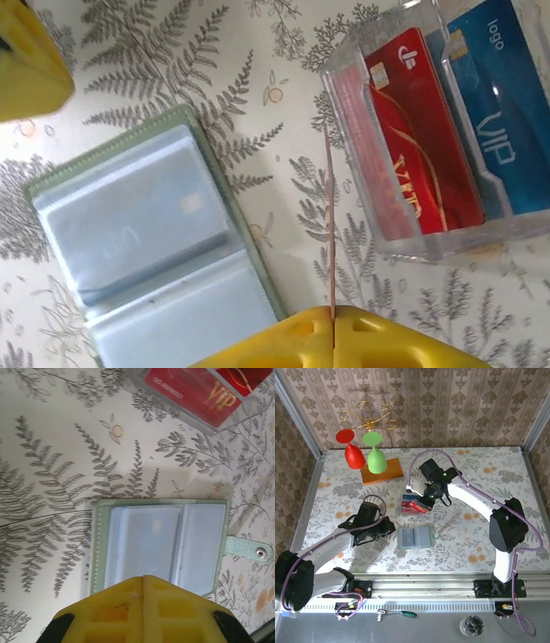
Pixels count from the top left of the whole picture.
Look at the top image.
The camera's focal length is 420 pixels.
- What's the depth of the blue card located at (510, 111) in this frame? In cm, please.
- Approximately 16.1 cm.
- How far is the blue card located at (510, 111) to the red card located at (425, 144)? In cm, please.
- Best guess: 3.5 cm.
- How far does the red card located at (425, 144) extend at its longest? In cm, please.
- Roughly 8.4 cm at its longest.
